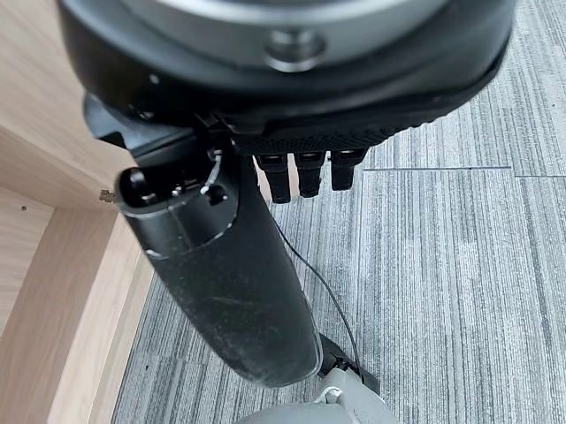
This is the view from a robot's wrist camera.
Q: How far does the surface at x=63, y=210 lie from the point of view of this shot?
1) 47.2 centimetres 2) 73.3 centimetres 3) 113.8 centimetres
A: 2)
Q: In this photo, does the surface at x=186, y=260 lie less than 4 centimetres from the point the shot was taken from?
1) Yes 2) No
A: 2)
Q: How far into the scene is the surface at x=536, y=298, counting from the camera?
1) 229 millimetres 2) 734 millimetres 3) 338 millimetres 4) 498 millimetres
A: 4)
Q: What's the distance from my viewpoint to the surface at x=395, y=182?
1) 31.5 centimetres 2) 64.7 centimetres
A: 2)
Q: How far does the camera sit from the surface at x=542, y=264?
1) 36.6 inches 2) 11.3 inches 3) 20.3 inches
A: 3)
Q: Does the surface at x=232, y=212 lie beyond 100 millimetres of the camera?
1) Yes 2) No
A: 2)
